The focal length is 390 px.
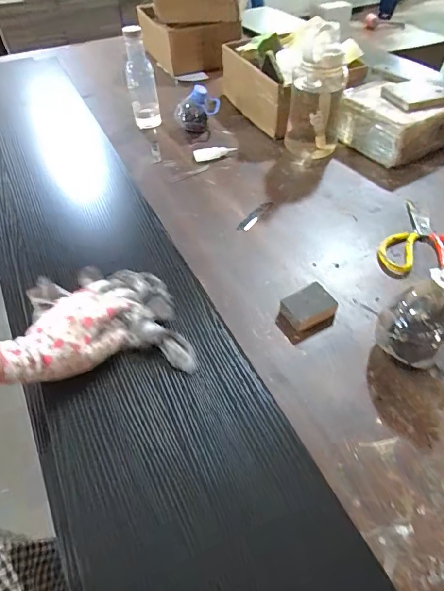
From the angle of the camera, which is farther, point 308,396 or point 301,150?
point 301,150

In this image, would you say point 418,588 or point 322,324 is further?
point 322,324

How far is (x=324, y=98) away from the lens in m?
0.742

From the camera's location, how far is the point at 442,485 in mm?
406

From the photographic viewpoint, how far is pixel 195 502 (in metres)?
0.470

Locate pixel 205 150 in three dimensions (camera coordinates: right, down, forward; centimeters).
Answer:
(-3.5, -31.9, 84.9)

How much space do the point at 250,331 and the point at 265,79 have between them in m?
0.597

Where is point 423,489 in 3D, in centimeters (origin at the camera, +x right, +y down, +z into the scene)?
(21.5, 20.7, 40.4)

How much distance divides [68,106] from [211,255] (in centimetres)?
102.2

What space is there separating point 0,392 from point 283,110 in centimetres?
129.3

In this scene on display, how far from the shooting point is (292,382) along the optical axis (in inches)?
19.66

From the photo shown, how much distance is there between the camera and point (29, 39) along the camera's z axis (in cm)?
201.3

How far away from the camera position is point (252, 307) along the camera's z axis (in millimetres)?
574

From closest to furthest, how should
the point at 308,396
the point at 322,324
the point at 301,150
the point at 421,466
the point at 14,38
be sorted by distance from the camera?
the point at 421,466 < the point at 308,396 < the point at 322,324 < the point at 301,150 < the point at 14,38

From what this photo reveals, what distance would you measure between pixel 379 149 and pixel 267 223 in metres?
0.308

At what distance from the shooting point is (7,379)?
0.409m

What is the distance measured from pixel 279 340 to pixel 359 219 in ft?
1.005

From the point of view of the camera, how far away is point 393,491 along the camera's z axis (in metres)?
0.405

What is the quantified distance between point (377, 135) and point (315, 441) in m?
0.628

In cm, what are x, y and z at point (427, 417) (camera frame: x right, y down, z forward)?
(24.6, 14.7, 45.5)

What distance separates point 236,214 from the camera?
2.347ft

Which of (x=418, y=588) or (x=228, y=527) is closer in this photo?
(x=418, y=588)

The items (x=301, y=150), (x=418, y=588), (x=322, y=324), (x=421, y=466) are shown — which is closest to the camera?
(x=418, y=588)
